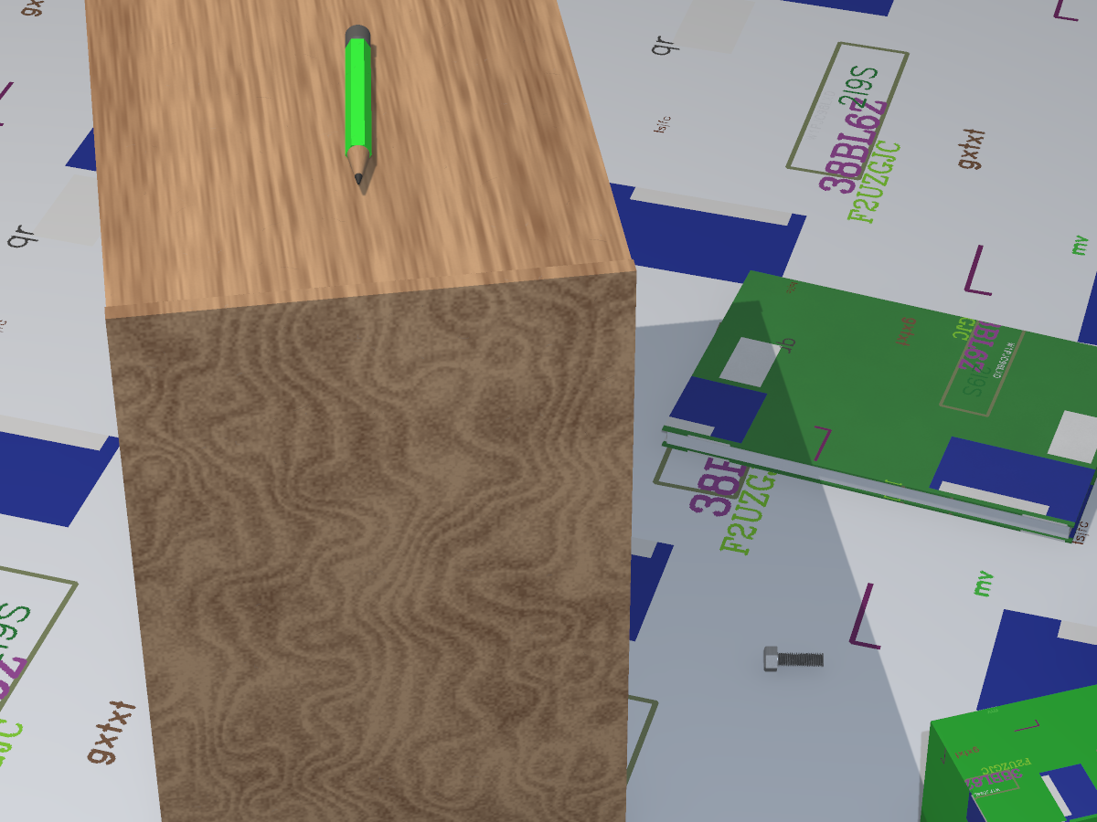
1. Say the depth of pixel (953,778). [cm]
117.1
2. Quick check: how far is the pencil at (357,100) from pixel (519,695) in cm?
23.0
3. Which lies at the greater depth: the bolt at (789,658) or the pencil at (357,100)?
bolt
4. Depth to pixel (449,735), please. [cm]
119.2
